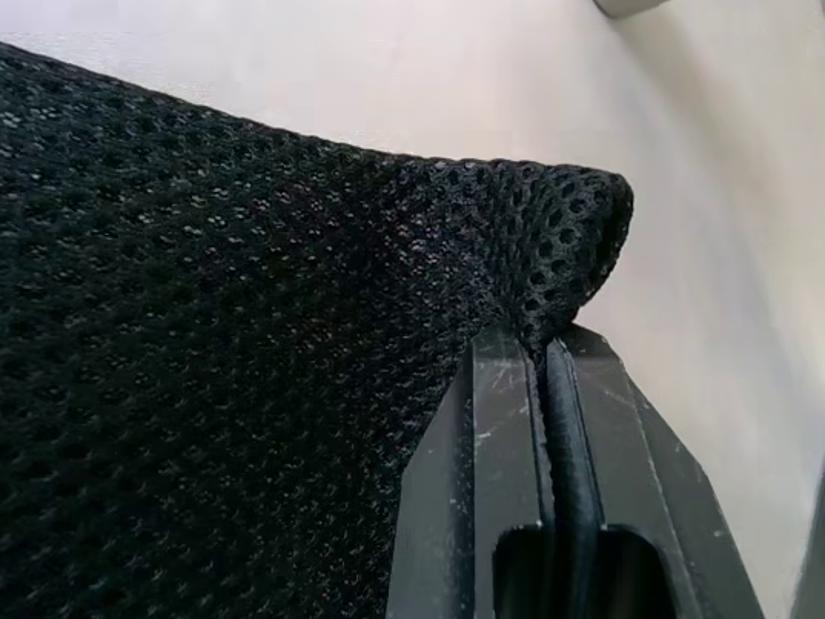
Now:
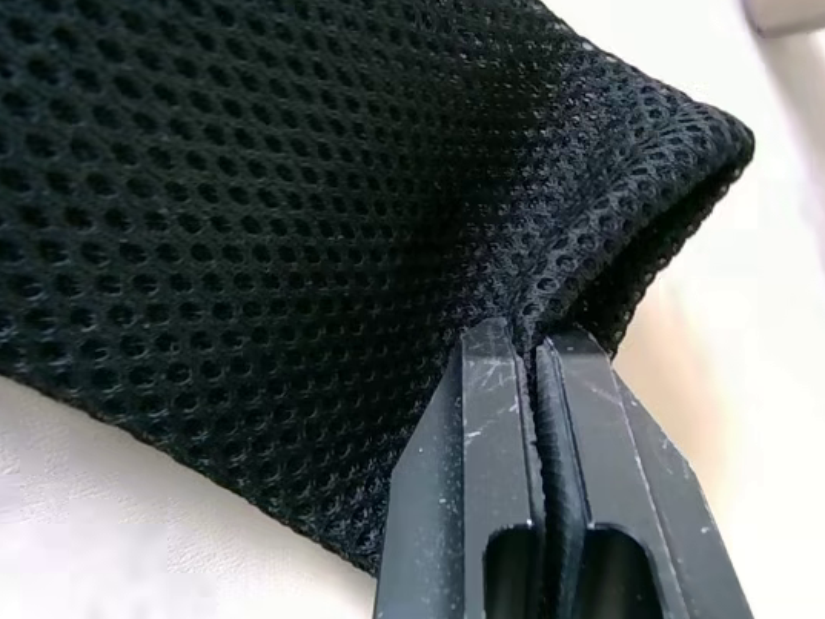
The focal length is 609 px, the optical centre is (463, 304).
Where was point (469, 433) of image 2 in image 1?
moved
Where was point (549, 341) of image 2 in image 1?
on the gripper
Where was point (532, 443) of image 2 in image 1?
on the gripper
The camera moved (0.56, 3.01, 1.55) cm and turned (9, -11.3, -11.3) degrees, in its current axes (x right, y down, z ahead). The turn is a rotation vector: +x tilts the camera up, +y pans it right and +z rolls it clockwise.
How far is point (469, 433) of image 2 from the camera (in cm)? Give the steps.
In image 1: it moved, so can't triangulate
Estimated depth ≈ 6.6 cm
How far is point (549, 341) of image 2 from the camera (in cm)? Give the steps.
In image 1: it moves with the camera, so can't triangulate
Estimated depth ≈ 8.2 cm
